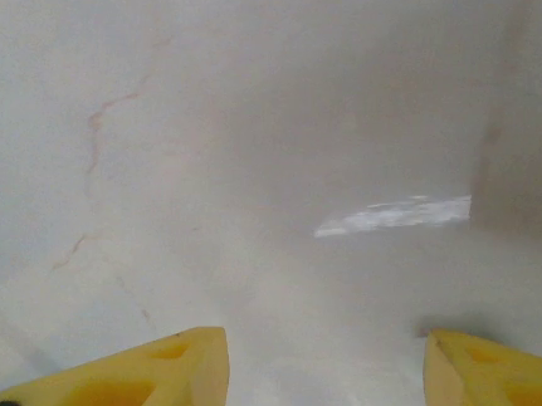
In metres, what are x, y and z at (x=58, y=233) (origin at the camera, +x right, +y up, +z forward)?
(-0.075, -0.010, 0.184)

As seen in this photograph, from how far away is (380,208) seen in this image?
111 millimetres

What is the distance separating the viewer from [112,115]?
5.40 inches

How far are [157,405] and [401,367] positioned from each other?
8.8cm

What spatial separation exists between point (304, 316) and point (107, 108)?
0.080 meters

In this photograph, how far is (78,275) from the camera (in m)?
0.193

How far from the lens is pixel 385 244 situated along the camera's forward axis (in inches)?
4.54

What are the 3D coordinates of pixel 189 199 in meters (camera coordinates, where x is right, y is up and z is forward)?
(-0.022, 0.001, 0.140)

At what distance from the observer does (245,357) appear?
0.169m

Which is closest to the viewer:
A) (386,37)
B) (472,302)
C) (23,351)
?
(386,37)

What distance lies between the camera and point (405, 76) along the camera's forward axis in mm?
92

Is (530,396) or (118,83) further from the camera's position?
(118,83)

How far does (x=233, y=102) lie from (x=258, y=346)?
0.084m

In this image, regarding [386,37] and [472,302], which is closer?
[386,37]

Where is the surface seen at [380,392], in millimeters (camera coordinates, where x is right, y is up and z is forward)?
(32, -56, 145)

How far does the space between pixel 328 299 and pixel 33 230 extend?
0.118 meters

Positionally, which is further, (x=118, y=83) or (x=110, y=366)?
(x=118, y=83)

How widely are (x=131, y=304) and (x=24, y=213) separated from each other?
5.1 centimetres

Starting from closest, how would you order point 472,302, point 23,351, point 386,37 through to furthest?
point 386,37 < point 472,302 < point 23,351

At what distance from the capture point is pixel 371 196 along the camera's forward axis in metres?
0.110

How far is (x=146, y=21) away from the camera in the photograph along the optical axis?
11.5 centimetres

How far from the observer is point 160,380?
73 mm

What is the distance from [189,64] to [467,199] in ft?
0.228
